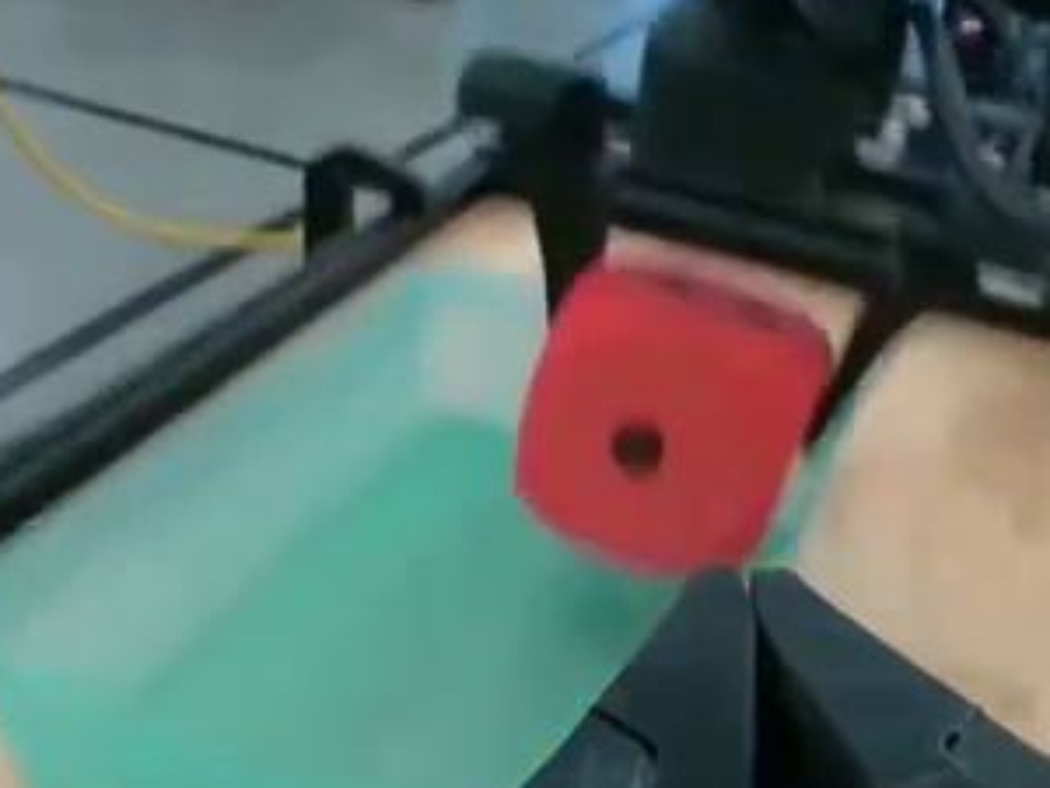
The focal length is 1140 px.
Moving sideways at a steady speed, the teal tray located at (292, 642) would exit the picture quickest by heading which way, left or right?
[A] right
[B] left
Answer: [B] left
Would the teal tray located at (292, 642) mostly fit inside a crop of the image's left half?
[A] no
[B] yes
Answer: [B] yes
